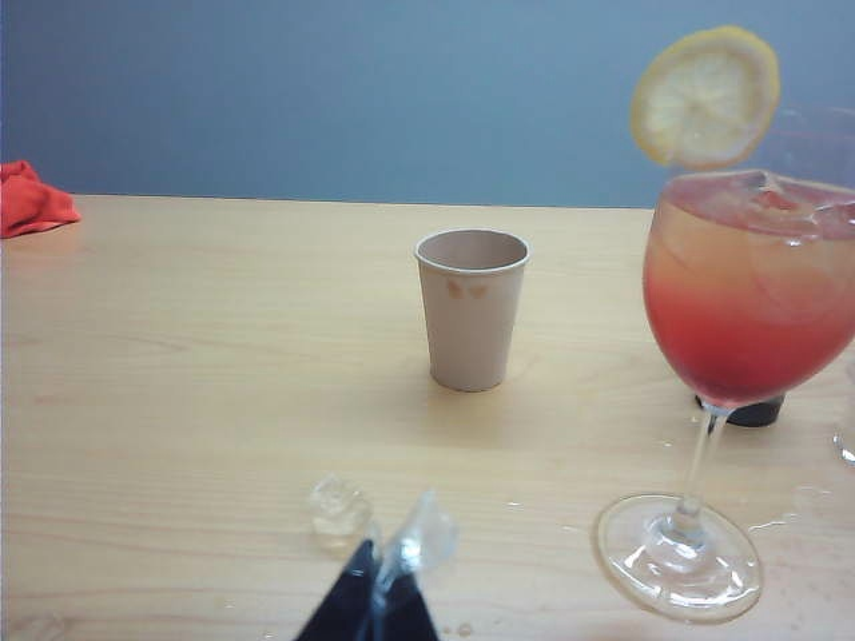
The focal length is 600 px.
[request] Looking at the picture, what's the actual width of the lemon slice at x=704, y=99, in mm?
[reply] 48 mm
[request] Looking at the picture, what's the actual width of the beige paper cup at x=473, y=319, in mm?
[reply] 59 mm
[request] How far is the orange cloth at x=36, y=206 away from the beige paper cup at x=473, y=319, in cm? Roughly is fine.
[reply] 58 cm
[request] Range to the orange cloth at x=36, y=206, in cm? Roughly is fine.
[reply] 68 cm
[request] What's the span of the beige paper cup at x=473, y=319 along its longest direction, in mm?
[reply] 112 mm
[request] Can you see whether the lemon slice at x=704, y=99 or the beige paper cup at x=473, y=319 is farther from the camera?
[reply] The beige paper cup
